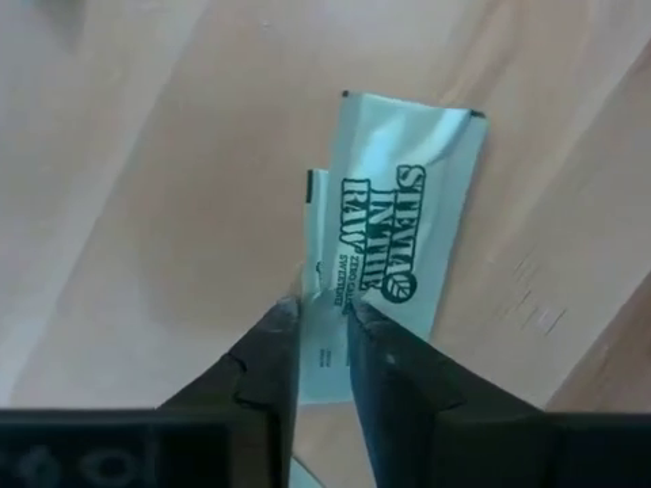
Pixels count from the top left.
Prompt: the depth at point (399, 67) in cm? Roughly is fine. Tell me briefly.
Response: About 10 cm from the camera.

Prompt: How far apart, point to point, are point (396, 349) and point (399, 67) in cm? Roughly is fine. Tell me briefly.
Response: It comes to 6 cm.

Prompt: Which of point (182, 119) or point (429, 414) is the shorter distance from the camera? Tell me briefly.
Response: I'd say point (429, 414).

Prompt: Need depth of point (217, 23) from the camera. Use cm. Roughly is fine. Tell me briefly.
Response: About 9 cm from the camera.

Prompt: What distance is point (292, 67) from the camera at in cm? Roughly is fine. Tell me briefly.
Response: 9 cm, roughly.

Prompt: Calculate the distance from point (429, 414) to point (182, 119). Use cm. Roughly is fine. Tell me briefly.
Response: It's about 7 cm.

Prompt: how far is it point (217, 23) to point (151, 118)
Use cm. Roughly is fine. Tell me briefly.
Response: ~2 cm

